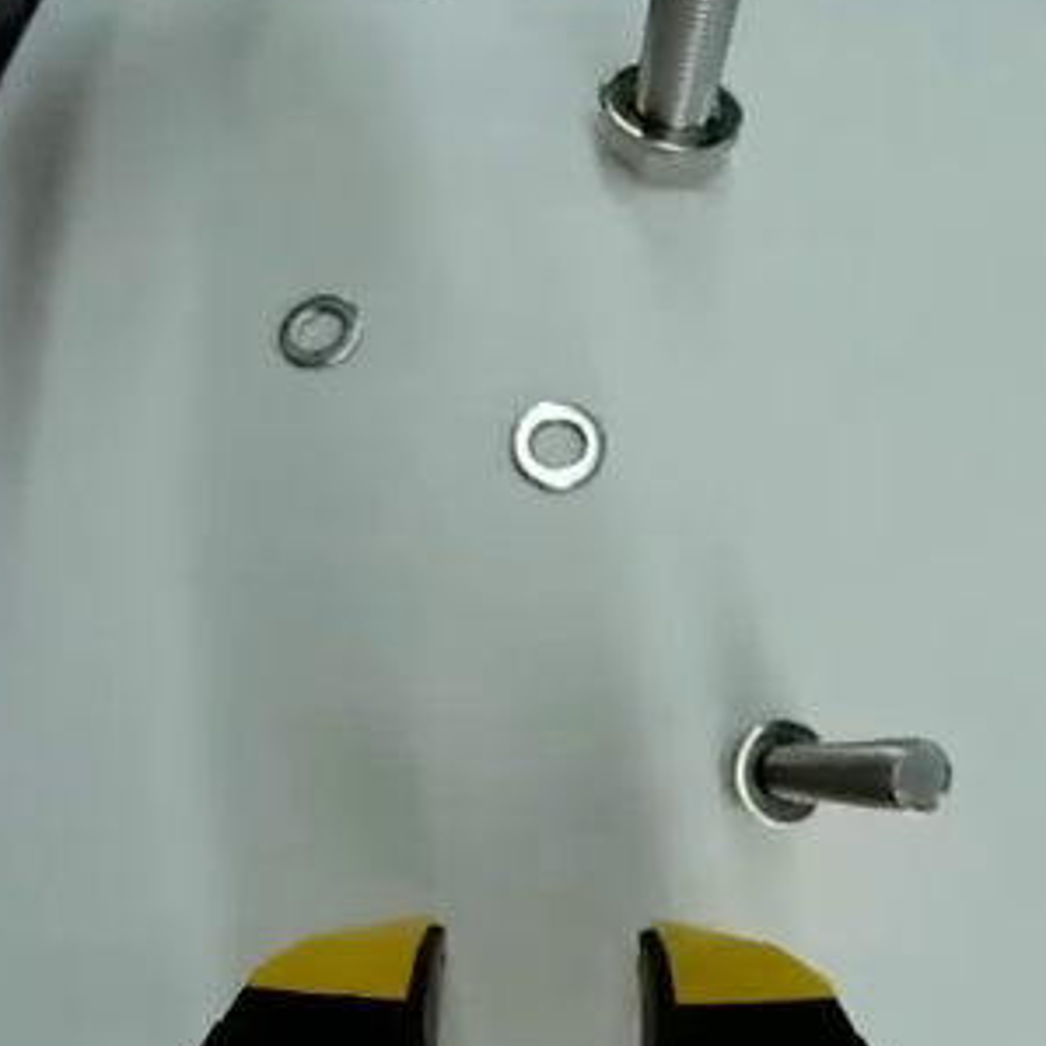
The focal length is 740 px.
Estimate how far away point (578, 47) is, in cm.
17.8
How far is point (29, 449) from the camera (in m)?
0.156
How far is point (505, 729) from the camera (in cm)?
14.0
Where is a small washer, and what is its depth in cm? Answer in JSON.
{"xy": [557, 477], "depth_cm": 14.9}
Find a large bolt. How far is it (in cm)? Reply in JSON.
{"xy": [666, 110], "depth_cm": 14.5}
